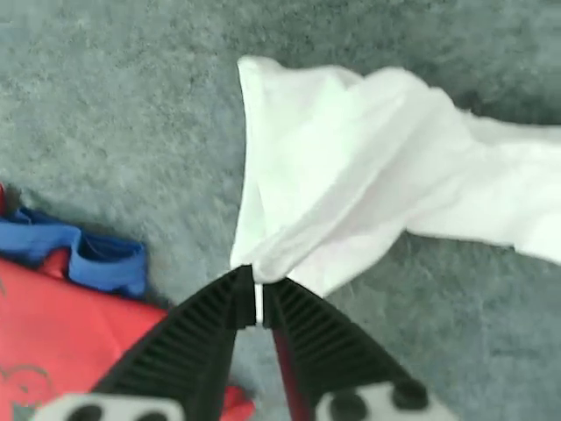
The 3D distance between the spot at <544, 24> and the spot at <303, 384> comes to twenty-three centimetres.
From where the picture was taken, the spot at <517, 247> is about twenty-two centimetres away.
The depth of the spot at <439, 71> exceeds that of the spot at <303, 384> by fourteen centimetres.
From where the picture was taken, the spot at <13, 74> is about twenty-four centimetres away.
In this image, the depth of the spot at <249, 146> is roughly twenty-three centimetres.
The distance of the spot at <249, 146> from the spot at <13, 74> is about fifteen centimetres.
